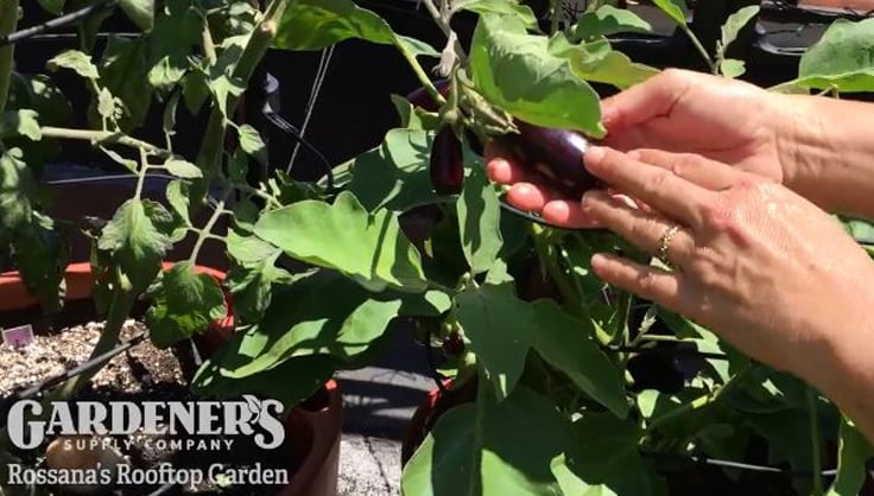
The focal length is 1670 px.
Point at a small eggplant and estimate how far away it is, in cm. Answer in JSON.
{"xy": [551, 157], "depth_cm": 101.0}
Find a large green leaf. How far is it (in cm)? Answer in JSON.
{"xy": [322, 323], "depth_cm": 105.5}
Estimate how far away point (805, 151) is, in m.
1.115
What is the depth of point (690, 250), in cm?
93.9
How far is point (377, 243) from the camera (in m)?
1.001
